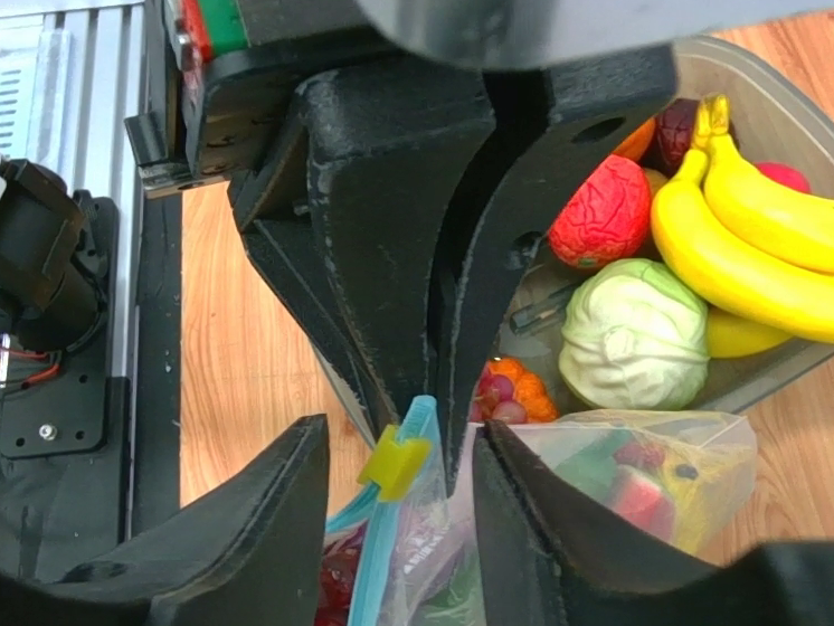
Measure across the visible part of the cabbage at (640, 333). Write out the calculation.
True size ~ 7.9 cm
Endpoints: (560, 331), (704, 335)
Apparent size = sqrt((704 - 560)**2 + (335 - 331)**2) = 144 px
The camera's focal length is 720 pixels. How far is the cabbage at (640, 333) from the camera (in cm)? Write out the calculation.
Distance from the camera = focal length * true size / apparent size = 720 * 7.9 / 144 = 39.5 cm
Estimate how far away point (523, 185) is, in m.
0.107
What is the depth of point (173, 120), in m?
0.125
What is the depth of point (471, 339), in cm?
14.1
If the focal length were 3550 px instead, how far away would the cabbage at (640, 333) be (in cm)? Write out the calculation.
Distance from the camera = focal length * true size / apparent size = 3550 * 7.9 / 144 = 194.8 cm
